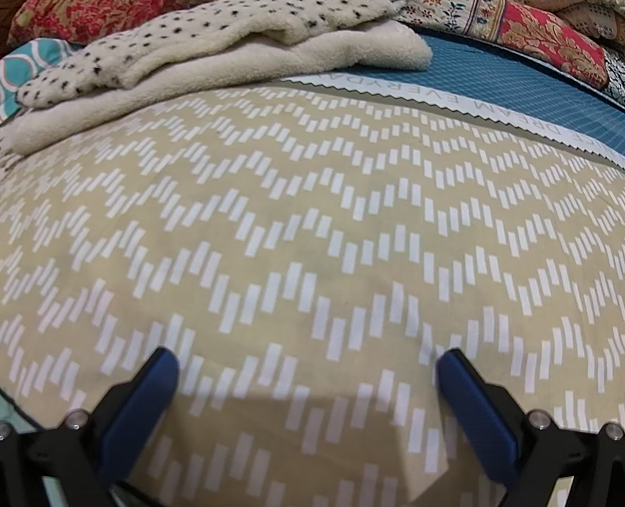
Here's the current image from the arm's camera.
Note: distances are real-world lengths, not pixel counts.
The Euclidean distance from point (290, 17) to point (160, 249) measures 24.0 cm.
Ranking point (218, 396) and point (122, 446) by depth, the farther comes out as point (218, 396).
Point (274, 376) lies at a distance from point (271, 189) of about 9.2 cm.
